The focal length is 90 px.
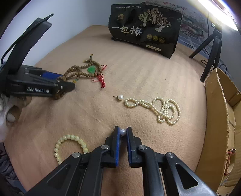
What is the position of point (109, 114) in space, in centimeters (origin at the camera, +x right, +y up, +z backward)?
(-1.7, -1.4, -13.7)

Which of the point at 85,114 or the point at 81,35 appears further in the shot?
the point at 81,35

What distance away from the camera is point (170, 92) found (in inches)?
6.14

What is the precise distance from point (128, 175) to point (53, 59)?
0.390m

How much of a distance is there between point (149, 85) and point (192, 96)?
99mm

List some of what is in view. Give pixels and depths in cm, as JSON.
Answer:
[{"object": "pearl earring", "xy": [123, 133], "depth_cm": 11.6}]

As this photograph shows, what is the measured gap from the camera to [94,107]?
0.471ft

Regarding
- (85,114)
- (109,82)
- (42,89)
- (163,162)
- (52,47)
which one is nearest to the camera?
(163,162)

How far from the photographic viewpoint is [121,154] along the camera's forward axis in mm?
108

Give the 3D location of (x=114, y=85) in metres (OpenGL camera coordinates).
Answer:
(-0.012, 0.035, -0.165)

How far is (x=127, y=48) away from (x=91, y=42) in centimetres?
15.4

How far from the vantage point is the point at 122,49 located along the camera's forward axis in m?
0.239

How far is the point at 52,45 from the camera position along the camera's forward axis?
290 mm

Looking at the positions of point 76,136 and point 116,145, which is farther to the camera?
point 76,136

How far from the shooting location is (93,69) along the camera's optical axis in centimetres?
19.0

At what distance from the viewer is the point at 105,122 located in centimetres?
13.1

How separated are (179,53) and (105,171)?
384 millimetres

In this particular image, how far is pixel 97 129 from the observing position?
4.96 inches
